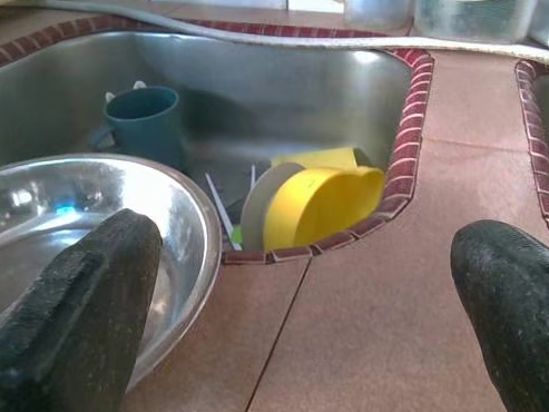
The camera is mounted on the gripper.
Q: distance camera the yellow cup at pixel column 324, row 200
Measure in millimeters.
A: It's roughly 344 mm from the lens.
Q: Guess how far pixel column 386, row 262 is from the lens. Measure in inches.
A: It's 7.7 in away.
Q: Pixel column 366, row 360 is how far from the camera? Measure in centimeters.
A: 15.7 cm.
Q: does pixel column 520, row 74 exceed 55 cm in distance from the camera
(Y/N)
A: N
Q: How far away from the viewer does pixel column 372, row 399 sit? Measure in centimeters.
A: That's 14.5 cm.
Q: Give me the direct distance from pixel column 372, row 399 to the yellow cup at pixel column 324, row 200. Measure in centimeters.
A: Best guess: 20.9 cm.
